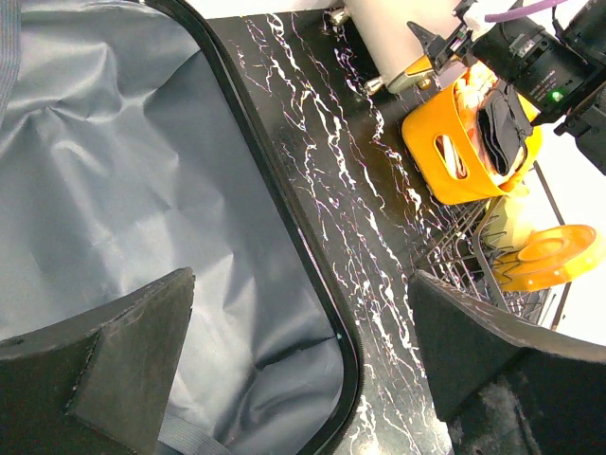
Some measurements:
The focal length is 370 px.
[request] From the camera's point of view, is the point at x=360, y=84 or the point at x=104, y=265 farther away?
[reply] point at x=360, y=84
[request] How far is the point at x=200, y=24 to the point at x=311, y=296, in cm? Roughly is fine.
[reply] 26
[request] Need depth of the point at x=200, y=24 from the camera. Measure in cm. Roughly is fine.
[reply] 31
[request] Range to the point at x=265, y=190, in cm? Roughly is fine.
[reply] 34
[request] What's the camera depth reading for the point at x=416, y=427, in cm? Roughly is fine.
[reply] 53
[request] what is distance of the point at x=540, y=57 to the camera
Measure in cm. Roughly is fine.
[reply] 37
